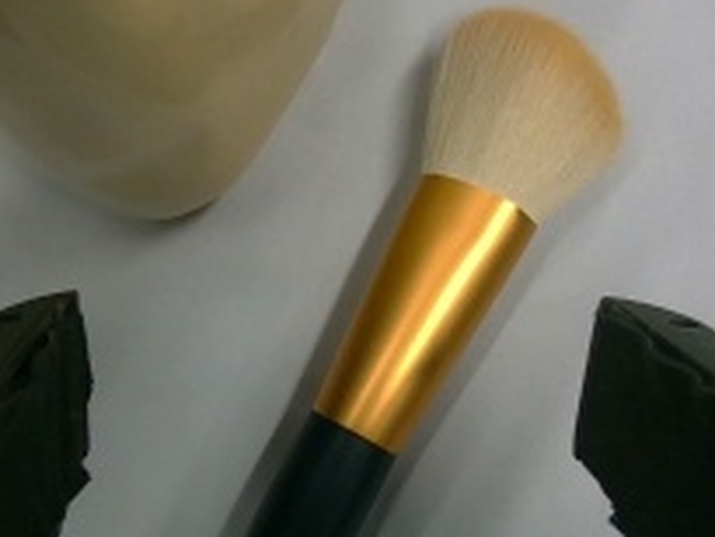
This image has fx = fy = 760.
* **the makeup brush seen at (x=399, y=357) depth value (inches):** 4.9
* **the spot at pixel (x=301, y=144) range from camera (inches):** 5.9
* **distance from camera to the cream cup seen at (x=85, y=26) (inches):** 2.8
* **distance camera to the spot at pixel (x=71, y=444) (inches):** 3.5
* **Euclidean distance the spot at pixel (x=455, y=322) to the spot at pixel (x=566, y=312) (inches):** 1.1
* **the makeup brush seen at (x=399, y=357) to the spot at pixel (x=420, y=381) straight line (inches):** 0.2
